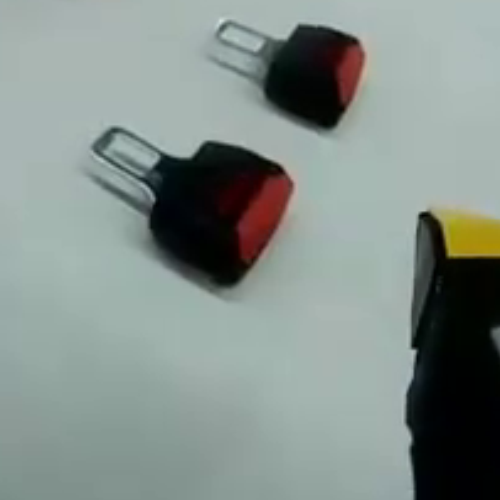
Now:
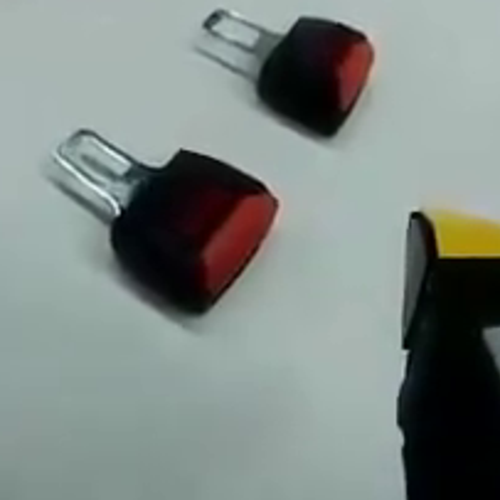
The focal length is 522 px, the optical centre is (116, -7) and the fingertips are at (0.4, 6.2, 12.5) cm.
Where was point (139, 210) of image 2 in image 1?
[173, 196]
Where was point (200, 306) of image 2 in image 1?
[234, 276]
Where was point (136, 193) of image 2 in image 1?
[169, 182]
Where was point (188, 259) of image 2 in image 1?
[224, 233]
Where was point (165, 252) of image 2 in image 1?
[202, 229]
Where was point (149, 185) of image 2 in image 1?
[180, 174]
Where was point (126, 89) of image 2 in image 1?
[145, 91]
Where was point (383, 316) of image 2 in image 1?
[391, 313]
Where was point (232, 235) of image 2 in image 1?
[259, 212]
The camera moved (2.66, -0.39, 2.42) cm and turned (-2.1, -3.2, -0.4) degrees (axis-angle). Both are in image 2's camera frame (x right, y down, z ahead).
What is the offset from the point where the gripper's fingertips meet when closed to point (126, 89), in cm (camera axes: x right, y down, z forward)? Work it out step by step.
Match in image 1: (145, 91)
Lens distortion: small
With the camera's turn undone = (145, 91) rotated by (2.1, 3.2, 0.4) degrees = (173, 72)
Disparity in x = 173 − 126 = 47 px
Pixels from centre = 173 − 116 = 57 px
Depth = (focal length × move right − pixels from centre × move ahead) ÷ disparity = (522 × 2.66 − 57 × 2.42) ÷ 47 = (1388.52 − 137.94) ÷ 47 = 1250.58 ÷ 47 = 26.6 cm
Right of the camera = (x − centre x) × depth ÷ focal length = (126 − 116) × 26.6 ÷ 522 = 0.5 cm
Down from the camera = (y − centre y) × depth ÷ focal length = (89 − (-7)) × 26.6 ÷ 522 = 4.9 cm
Offset = (right, down, depth) − fingertips = (0.5, 4.9, 26.6) − (0.4, 6.2, 12.5) = (0.1, -1.3, 14.1) cm
Between the fingers? no
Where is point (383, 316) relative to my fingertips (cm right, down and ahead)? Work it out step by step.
Match in image 1: (391, 313)
Lens distortion: too large to triangulate
Depth by eye ≈ 15.4 cm
Right of the camera ≈ 10.3 cm
Down from the camera ≈ 12.5 cm
Offset = (right, down, depth) − fingertips = (10.3, 12.5, 15.4) − (0.4, 6.2, 12.5) = (9.9, 6.3, 2.9) cm
Between the fingers? no
